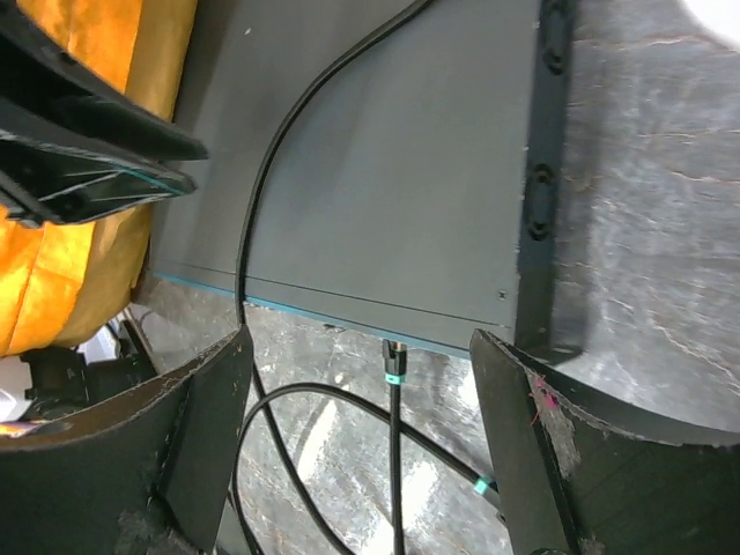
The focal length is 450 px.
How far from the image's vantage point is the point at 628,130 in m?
0.21

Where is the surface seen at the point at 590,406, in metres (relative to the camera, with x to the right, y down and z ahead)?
(0.042, 0.024, 0.085)

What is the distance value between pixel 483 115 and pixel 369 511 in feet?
0.94

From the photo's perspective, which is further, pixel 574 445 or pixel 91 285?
pixel 91 285

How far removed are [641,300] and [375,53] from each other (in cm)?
19.8

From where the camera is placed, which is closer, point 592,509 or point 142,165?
point 592,509

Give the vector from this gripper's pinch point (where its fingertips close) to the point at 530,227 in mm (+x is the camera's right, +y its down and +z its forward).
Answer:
(79, -45, 65)

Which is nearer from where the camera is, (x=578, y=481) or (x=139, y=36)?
(x=578, y=481)

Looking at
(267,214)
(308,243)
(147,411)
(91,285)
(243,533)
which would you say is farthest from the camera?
(91,285)

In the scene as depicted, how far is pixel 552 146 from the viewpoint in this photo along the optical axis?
0.727ft

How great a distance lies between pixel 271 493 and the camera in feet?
1.42

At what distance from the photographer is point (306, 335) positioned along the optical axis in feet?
1.27

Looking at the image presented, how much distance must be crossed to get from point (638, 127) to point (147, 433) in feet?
0.76

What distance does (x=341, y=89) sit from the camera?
0.29 m

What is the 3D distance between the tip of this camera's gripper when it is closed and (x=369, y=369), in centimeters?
19.2

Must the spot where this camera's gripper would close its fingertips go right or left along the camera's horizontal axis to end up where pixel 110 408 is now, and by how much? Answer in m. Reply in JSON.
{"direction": "left", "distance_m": 0.048}

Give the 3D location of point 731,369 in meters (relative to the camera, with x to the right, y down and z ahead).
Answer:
(0.152, 0.038, 0.187)

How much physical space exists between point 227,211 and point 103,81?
15.2cm

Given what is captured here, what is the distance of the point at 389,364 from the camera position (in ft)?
0.92

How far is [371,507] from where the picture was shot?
0.34 meters

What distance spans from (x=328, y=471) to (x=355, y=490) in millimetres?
32

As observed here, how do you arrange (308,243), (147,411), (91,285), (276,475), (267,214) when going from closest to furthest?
(147,411)
(308,243)
(267,214)
(276,475)
(91,285)

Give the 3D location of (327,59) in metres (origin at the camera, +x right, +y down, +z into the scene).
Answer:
(-0.026, -0.144, 0.296)

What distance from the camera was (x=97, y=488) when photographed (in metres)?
0.06

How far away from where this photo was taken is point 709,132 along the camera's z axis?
19.1cm

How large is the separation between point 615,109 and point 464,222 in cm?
9.0

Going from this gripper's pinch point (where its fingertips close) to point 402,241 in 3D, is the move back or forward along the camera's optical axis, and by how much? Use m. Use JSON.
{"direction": "forward", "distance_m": 0.105}
